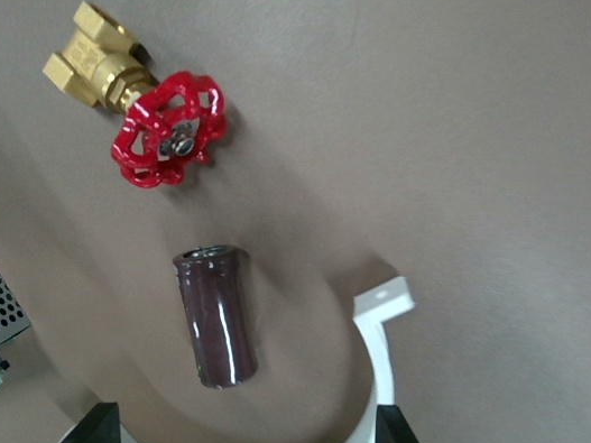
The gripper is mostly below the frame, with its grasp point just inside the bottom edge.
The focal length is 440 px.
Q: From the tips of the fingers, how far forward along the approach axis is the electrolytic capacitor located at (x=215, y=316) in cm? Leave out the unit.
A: 3.3
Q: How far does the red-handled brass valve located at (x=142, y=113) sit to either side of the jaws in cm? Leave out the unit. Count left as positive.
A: 3.6
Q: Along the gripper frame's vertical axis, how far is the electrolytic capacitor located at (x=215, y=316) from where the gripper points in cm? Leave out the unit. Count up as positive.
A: 3.6
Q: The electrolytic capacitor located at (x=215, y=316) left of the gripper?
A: yes
